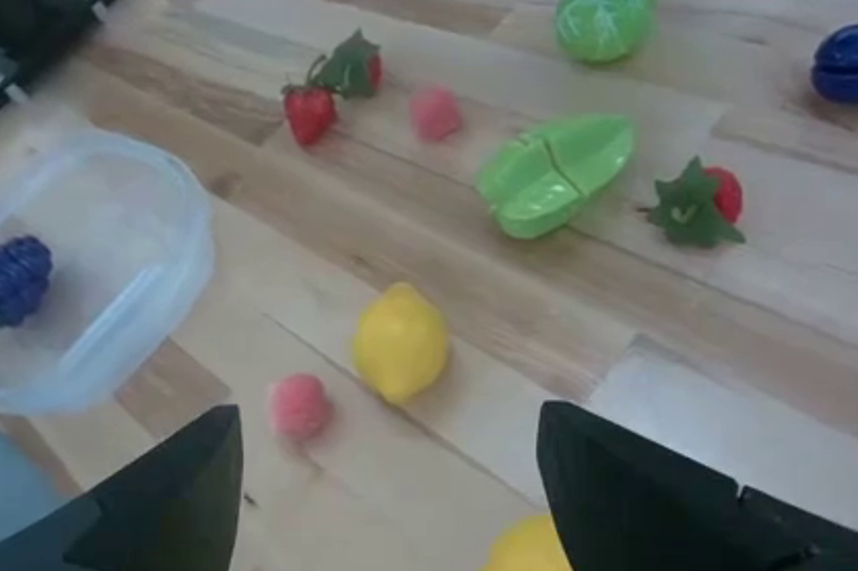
From the wrist camera's view, which side of the purple berry faces toward the gripper: left or right? -> right
Suppose the green cabbage-like ball stays put and the yellow lemon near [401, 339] gets nudged toward it. Seen from the camera, does the yellow lemon slide left or right? -> right
If the green cabbage-like ball were shoved to the right across the picture, would it head toward the edge or the middle? -> the edge
If this photo were mirrored left to right, would the purple berry end up on the left half? -> no
